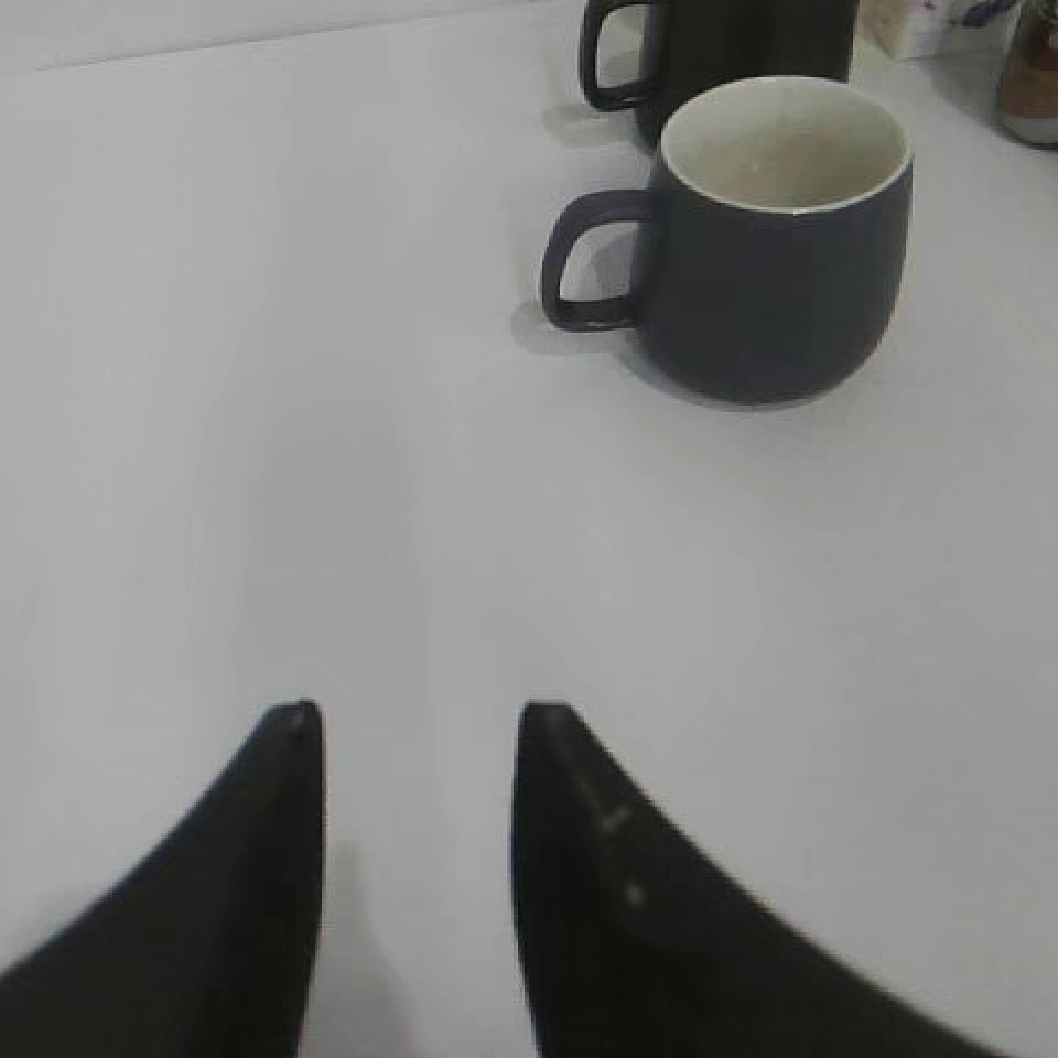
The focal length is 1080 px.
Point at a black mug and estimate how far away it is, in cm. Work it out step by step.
Position in the image: (772, 210)
Opposite edges: (673, 378), (813, 81)
Size in the image = sqrt((813 - 673)**2 + (378 - 81)**2) = 328 px
True size ~ 10.8 cm
Distance from the camera = focal length * true size / size in the image = 1080 * 10.8 / 328 = 35.6 cm
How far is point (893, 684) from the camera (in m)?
0.304
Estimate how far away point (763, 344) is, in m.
0.360
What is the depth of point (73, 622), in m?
0.351
